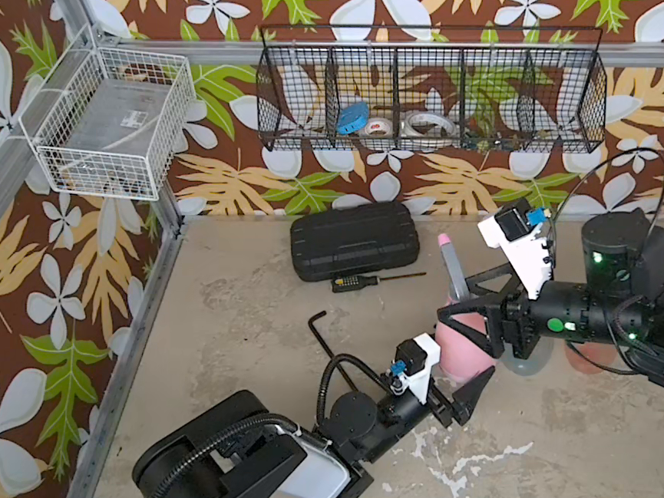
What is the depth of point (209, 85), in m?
1.020
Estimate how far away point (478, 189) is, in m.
1.213
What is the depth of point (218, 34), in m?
0.939
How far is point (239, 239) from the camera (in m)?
1.206
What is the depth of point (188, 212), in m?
1.264
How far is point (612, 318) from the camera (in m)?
0.509
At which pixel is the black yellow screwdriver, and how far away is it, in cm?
(343, 283), 109.5 cm
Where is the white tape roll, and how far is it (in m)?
(425, 126), 1.005 m
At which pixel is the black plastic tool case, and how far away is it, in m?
(369, 236), 1.129 m
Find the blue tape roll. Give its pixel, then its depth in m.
(353, 119), 0.966 m
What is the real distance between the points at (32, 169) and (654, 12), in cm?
97.0
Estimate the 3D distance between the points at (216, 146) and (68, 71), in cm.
29.4
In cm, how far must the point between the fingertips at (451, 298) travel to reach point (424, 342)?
9.3
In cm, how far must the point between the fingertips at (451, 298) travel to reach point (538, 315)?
11.1
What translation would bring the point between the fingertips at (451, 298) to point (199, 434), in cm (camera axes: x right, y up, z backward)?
-23.5, -11.8, 11.5
